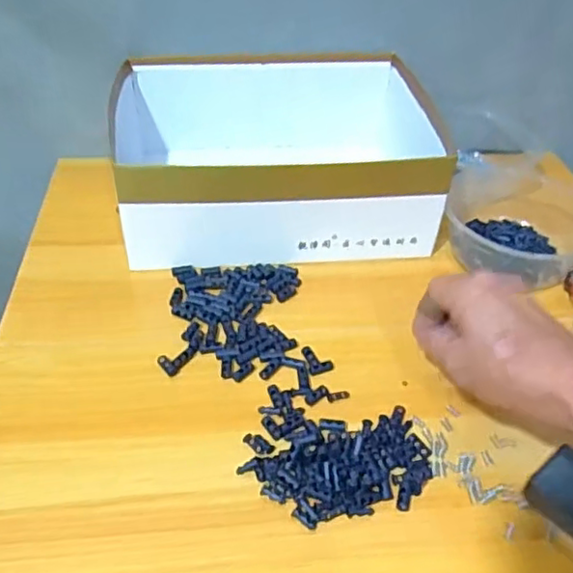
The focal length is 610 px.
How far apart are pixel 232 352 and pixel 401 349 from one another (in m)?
0.134

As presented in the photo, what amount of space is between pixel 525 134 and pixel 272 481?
55.5 cm

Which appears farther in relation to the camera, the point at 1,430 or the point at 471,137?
the point at 471,137

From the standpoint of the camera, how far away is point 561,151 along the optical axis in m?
0.764

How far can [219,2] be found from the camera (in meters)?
0.632

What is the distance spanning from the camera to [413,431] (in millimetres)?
431

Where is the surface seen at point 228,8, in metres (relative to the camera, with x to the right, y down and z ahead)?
(-0.061, -0.289, 0.636)

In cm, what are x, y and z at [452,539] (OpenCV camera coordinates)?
(10.2, 15.5, 37.4)

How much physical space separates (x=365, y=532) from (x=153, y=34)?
20.49 inches

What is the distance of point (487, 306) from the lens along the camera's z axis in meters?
0.380

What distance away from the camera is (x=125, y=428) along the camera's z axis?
0.430 m

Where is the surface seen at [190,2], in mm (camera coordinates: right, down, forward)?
(-98, -290, 626)

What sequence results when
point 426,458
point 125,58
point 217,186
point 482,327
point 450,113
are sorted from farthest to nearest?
point 450,113, point 125,58, point 217,186, point 426,458, point 482,327

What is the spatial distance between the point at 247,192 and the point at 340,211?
85 millimetres

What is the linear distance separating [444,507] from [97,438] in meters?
0.235

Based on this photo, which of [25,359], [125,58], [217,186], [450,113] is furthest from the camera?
[450,113]

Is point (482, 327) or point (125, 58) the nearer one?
point (482, 327)

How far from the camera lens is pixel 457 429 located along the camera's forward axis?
1.435 ft

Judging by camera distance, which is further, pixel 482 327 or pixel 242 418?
pixel 242 418

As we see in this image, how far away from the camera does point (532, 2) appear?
65.0cm

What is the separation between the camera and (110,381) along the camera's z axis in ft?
1.512

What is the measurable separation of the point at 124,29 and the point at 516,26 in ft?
1.362

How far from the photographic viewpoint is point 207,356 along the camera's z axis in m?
0.477
